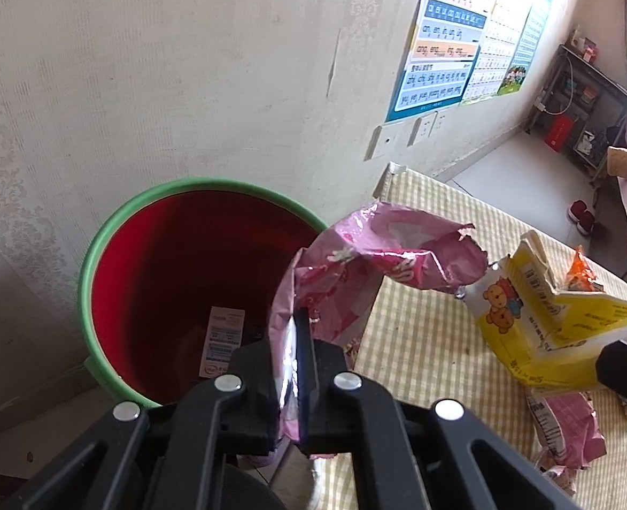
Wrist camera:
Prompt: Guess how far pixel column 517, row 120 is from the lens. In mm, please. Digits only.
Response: 1591

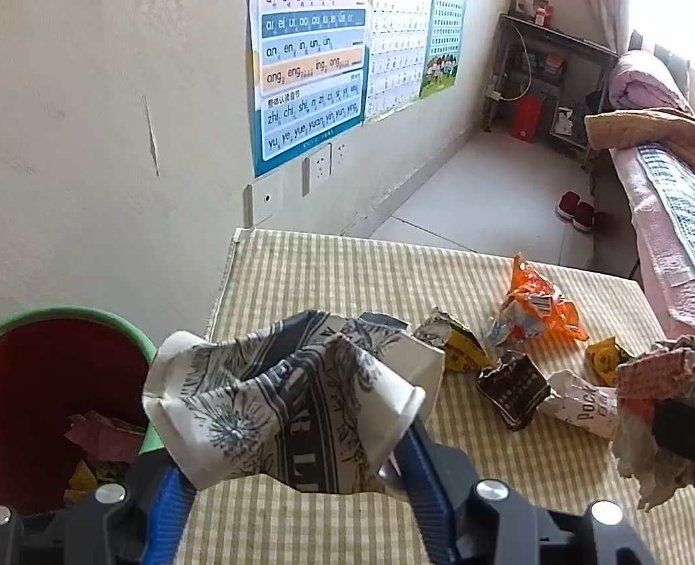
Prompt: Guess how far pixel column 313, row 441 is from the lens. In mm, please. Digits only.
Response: 97

